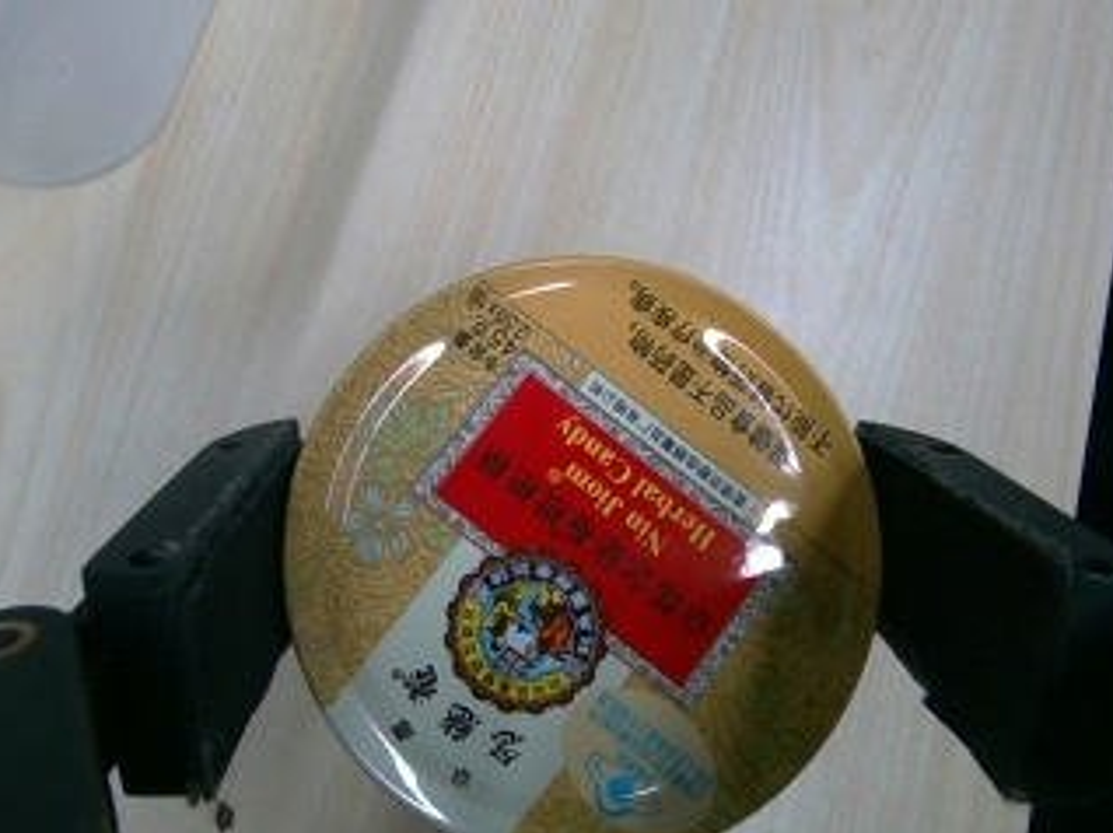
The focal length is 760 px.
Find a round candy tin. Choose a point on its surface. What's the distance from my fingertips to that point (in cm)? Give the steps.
Where the fingertips would meet: at (572, 470), depth ~ 11.4 cm
Round candy tin: at (582, 526), depth ~ 8.3 cm
Forward = object depth - fingertip depth = 8.3 - 11.4 = -3.1 cm
Right of the fingertips ~ -0.1 cm
Down from the fingertips ~ 0.4 cm
Straight-line distance = sqrt(forward**2 + right**2 + down**2) = sqrt((-3.1)**2 + (-0.1)**2 + 0.4**2) = 3.1 cm
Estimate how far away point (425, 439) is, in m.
0.08
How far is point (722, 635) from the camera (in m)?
0.08
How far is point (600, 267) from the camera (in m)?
0.09
